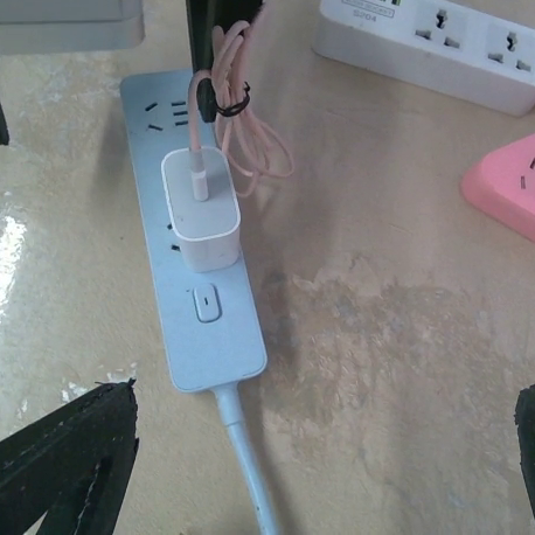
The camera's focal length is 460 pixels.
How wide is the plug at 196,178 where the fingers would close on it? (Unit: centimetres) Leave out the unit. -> 2.7
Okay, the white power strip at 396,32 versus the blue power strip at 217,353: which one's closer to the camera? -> blue power strip
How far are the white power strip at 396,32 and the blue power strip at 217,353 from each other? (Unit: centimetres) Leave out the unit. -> 22.2
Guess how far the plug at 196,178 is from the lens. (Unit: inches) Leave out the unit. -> 7.1
